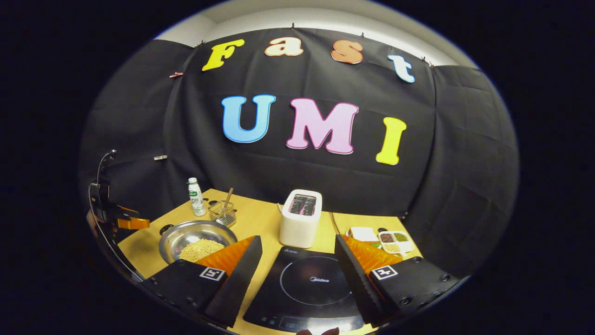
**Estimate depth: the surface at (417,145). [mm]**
736mm.

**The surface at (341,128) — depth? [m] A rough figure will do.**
0.77m.

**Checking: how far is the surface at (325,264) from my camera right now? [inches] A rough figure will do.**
14in.

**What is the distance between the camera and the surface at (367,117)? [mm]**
737mm.

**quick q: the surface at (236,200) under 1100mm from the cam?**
Yes.

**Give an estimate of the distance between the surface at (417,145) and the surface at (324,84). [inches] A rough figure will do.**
29in.

